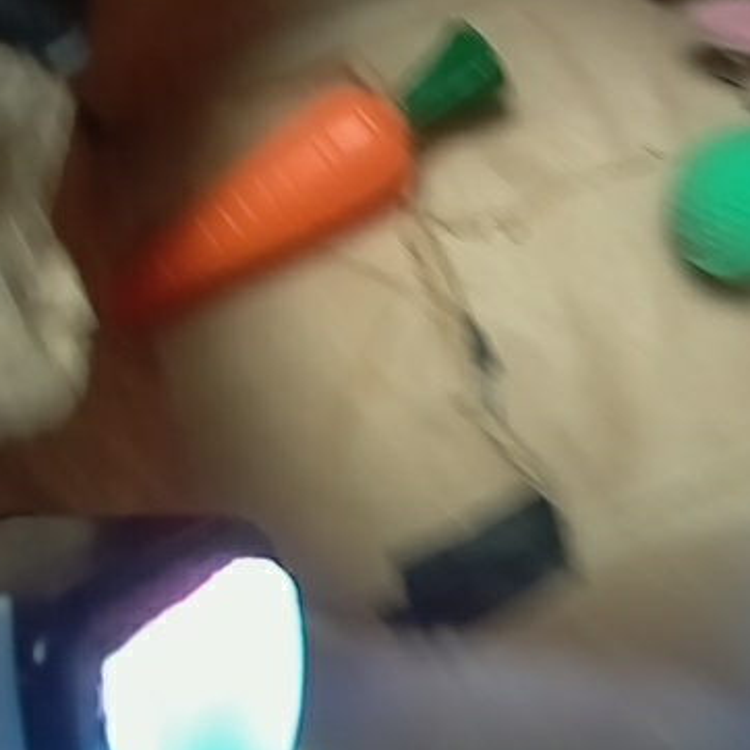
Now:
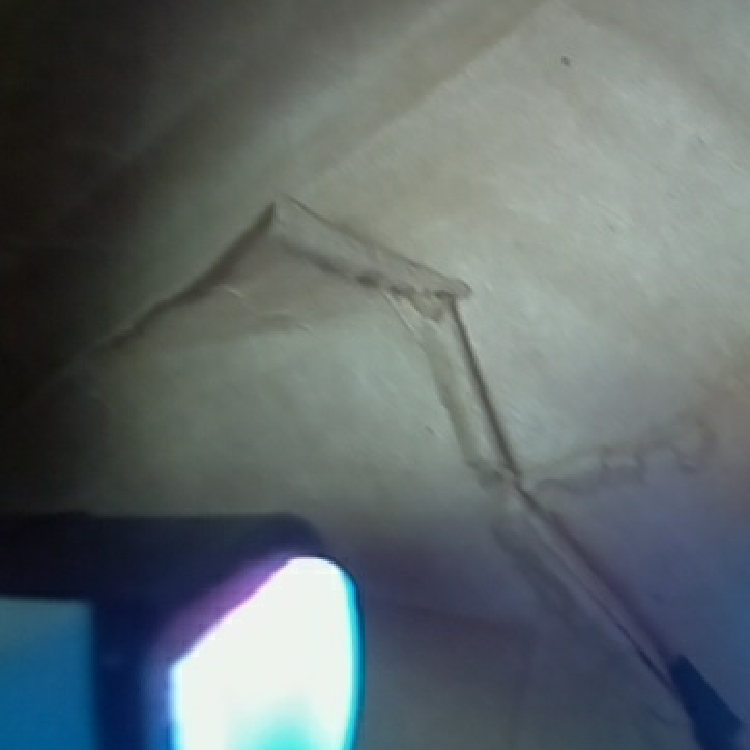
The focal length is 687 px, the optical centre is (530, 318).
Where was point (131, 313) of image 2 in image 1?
[249, 87]
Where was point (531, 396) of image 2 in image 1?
[438, 182]
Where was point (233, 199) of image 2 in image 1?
[320, 47]
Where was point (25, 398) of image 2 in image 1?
[174, 113]
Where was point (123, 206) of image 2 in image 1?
[264, 31]
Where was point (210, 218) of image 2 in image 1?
[306, 52]
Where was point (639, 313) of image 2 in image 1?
[501, 158]
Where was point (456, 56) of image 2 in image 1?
[453, 13]
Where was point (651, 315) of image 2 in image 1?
[507, 160]
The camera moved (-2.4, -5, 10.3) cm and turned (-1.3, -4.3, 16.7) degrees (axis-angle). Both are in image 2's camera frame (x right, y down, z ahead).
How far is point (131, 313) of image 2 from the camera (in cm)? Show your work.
Same point in image 1: (249, 87)
Lens distortion: too large to triangulate
Depth ~ 10.9 cm
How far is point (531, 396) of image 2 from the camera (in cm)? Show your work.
Same point in image 1: (438, 182)
Lens distortion: small
Corrected for the turn = (438, 182) rotated by (1.3, 4.3, -16.7) degrees = (452, 192)
Parallax in y = 192 - 396 = -204 px
Pixels from centre = 192 - 318 = -126 px
Depth = (focal length * move down - pixels from centre * move ahead) / parallax = (687 * (-5) - (-126) * 10.3) / (-204) = (-3435 - (-1297.8)) / (-204) = -2137.2 / (-204) = 10.5 cm
